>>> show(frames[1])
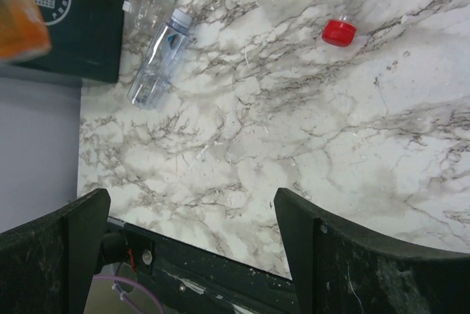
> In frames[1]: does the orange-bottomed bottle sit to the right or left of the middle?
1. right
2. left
2
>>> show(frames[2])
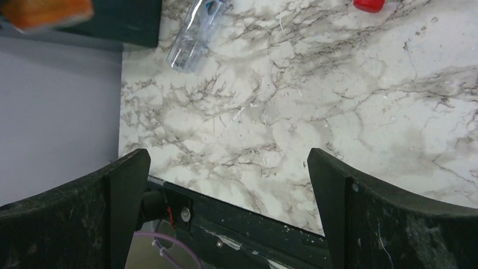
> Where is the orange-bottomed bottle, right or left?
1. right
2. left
2
